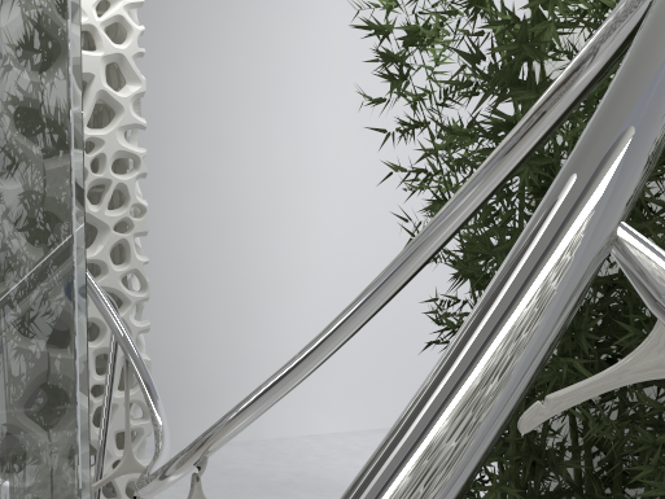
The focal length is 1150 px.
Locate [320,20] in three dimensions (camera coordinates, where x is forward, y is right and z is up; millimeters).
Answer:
(9136, -86, 1801)

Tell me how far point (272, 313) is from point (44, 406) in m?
7.51

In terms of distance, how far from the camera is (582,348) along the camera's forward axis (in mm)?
3956

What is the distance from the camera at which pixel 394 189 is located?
9396mm

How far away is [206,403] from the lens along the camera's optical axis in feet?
28.8

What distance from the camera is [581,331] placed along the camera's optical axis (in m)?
3.90

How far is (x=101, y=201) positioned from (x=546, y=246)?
5643 millimetres

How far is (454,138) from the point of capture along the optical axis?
444 centimetres

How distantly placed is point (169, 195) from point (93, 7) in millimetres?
2611

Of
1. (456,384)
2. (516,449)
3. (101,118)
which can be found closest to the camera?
(456,384)

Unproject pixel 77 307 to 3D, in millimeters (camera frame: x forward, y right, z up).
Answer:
(1507, -329, -76)

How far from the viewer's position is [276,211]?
9001mm

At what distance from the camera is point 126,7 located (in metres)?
6.26

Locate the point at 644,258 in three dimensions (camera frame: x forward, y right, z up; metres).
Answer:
(0.77, 0.21, -0.01)

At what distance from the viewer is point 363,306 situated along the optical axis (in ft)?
8.38

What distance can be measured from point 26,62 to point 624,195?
3.03ft

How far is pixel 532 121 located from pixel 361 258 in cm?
728

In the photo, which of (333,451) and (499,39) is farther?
(333,451)

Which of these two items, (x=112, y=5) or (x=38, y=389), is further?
(x=112, y=5)

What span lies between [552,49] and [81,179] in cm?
307

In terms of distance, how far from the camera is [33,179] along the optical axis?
148cm

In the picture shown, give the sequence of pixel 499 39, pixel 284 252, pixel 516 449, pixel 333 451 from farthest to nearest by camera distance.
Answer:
pixel 284 252, pixel 333 451, pixel 499 39, pixel 516 449

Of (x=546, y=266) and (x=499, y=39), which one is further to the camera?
(x=499, y=39)
